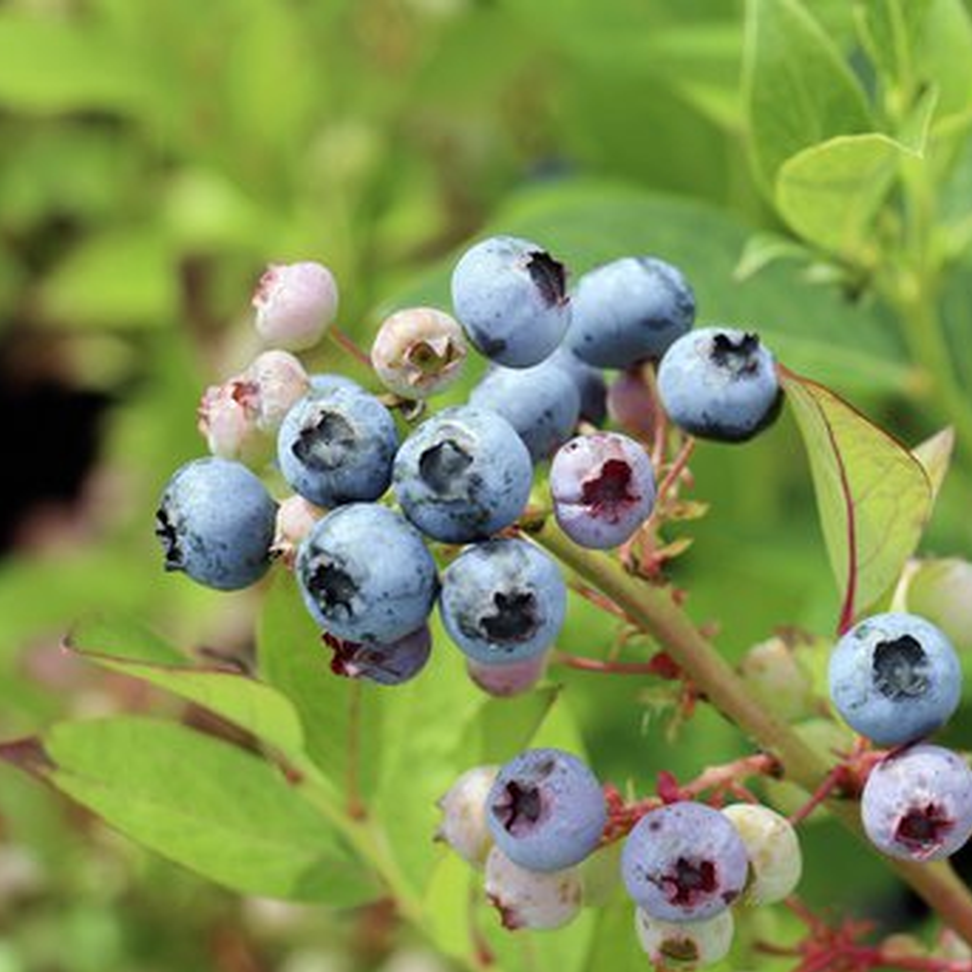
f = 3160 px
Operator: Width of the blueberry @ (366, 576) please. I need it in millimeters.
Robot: I'd estimate 13 millimeters.
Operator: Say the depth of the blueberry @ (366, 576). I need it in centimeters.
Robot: Roughly 28.6 centimeters.
